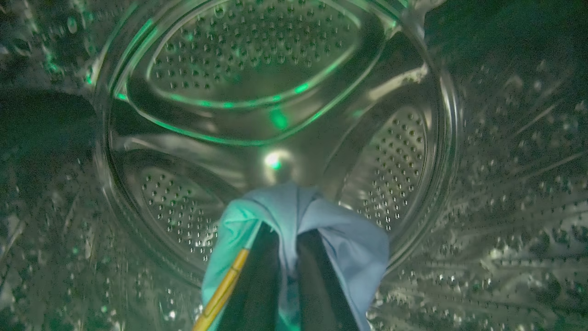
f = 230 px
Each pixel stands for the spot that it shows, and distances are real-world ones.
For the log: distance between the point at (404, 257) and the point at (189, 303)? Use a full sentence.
From the point at (404, 257) to the point at (189, 303) it is 32.8 cm.
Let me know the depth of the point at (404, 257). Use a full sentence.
The z-distance from the camera to the point at (404, 257) is 34.6 cm.
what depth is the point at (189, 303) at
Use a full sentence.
From the viewpoint of this photo, the point at (189, 303) is 32.1 cm away.
